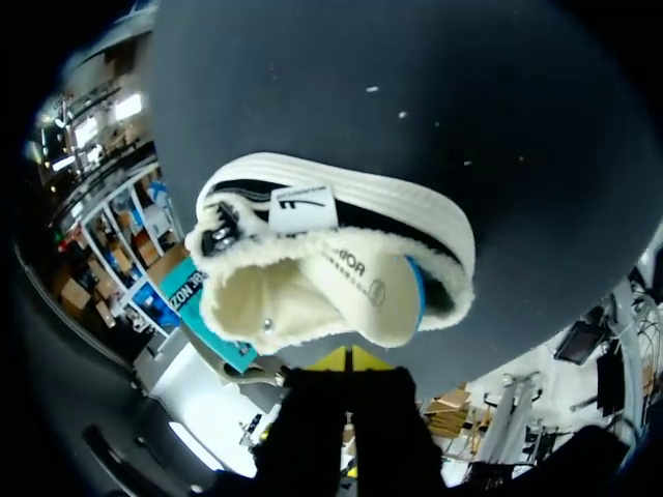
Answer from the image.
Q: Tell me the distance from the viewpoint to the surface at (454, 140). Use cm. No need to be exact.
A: About 9 cm
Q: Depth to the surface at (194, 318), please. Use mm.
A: About 388 mm
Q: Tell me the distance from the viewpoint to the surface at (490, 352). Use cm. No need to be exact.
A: About 17 cm
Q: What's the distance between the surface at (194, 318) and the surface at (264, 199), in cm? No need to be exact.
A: About 42 cm
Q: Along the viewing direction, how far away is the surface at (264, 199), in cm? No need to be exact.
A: About 13 cm
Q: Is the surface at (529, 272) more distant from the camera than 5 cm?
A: Yes
